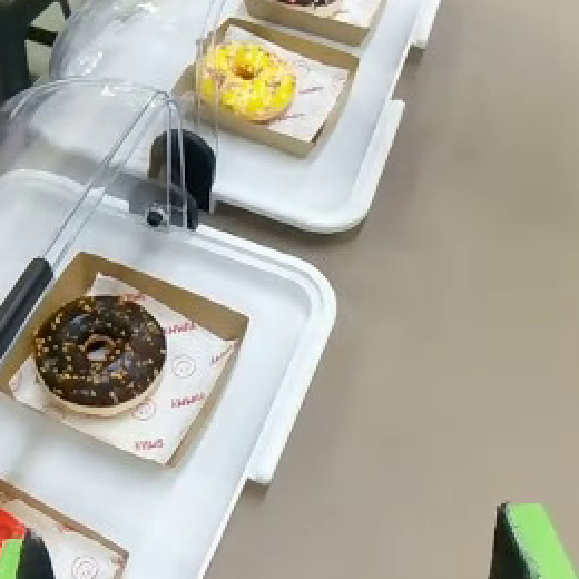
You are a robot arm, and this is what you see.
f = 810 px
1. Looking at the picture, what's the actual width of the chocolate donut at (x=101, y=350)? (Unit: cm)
9.3
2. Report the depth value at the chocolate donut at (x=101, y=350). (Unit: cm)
56.5
